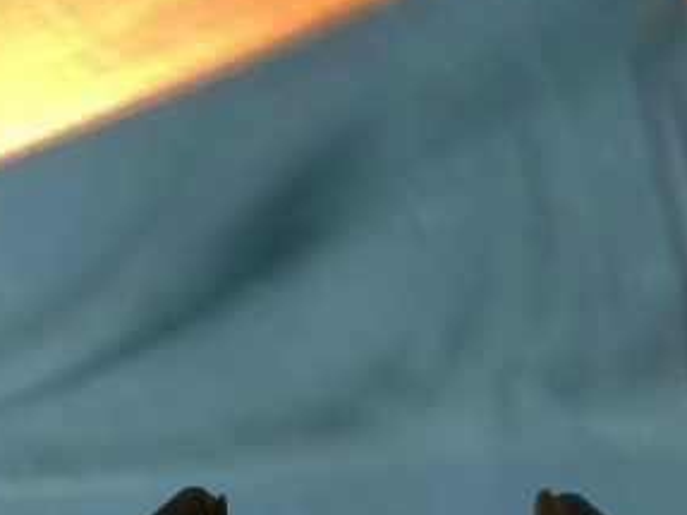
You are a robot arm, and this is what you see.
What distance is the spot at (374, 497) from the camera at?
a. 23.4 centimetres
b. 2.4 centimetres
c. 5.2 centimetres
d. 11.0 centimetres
a.
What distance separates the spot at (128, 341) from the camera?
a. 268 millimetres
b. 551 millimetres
a.
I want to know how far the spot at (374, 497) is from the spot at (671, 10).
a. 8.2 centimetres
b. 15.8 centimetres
b.
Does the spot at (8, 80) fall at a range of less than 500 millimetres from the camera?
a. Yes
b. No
a.
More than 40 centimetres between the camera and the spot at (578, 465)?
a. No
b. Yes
a.
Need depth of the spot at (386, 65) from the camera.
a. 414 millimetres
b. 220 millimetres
b.
